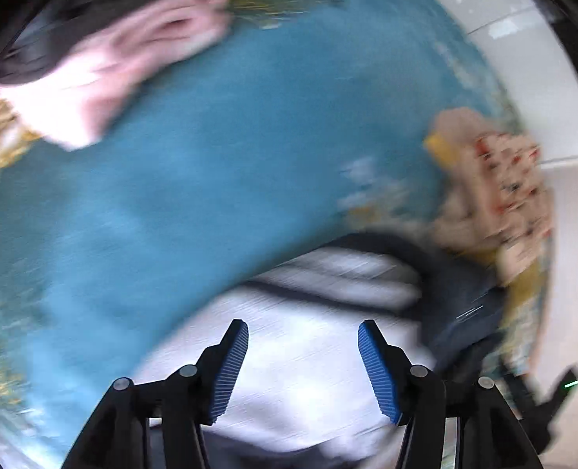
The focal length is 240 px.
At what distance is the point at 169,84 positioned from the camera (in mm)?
185

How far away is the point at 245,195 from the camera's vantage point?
0.676 feet

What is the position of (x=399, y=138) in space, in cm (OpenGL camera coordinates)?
(14.5, 13.3, -28.0)

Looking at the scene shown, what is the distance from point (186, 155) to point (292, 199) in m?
0.105

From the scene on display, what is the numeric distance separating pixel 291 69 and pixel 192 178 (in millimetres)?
172

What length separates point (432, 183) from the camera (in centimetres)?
29.2

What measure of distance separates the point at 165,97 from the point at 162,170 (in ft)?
0.262

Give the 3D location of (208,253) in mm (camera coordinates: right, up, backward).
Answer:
(-67, -15, -191)

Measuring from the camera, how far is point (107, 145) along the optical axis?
0.164m

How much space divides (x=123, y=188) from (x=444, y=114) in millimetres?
463

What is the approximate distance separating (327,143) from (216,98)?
124 mm

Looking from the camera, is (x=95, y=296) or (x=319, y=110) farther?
(x=319, y=110)

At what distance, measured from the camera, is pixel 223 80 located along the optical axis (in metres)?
0.205

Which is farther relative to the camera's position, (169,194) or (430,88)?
(430,88)

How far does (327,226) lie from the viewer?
231mm

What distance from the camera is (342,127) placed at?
24.9 cm

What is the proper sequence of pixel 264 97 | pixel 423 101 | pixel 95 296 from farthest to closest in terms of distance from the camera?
pixel 423 101 > pixel 264 97 > pixel 95 296

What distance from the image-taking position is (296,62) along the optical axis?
0.775 ft

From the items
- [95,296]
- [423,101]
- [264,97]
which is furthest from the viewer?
[423,101]

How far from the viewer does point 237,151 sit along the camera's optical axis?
0.676 feet

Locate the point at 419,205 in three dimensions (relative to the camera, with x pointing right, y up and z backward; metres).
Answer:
(0.168, 0.041, -0.279)

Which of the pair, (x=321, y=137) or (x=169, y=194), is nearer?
(x=169, y=194)

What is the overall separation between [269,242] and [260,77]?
179 millimetres
